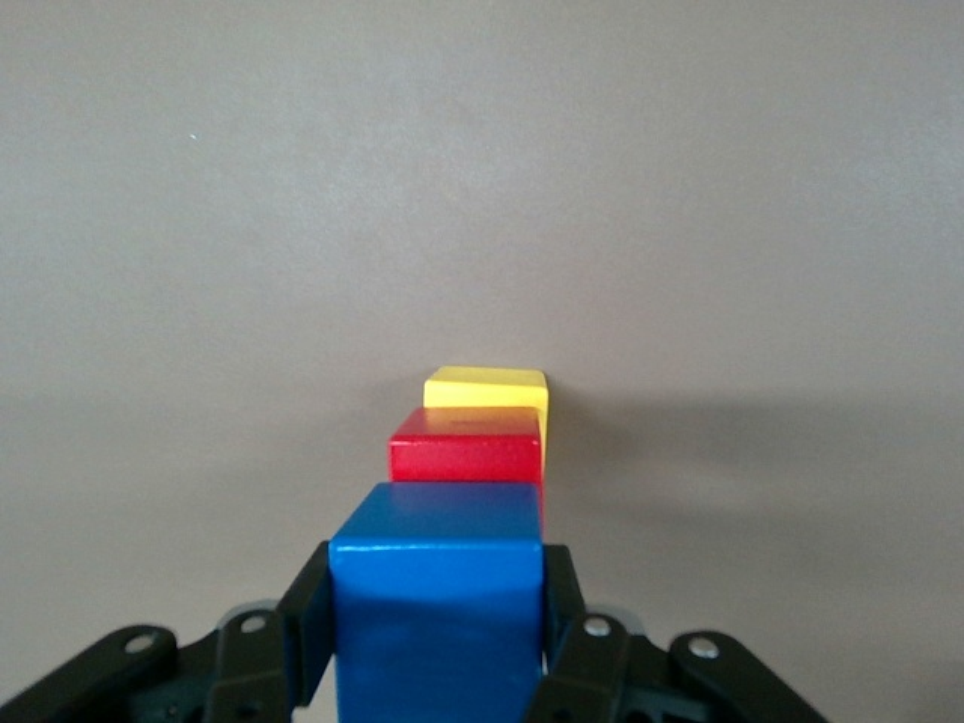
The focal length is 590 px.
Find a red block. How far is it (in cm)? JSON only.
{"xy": [446, 443], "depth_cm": 18.6}
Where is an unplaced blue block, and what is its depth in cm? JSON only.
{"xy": [437, 561], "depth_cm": 13.3}
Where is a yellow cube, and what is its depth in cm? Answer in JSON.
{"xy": [454, 384], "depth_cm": 23.4}
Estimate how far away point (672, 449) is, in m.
0.280
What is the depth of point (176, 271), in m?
0.286
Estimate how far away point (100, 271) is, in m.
0.289
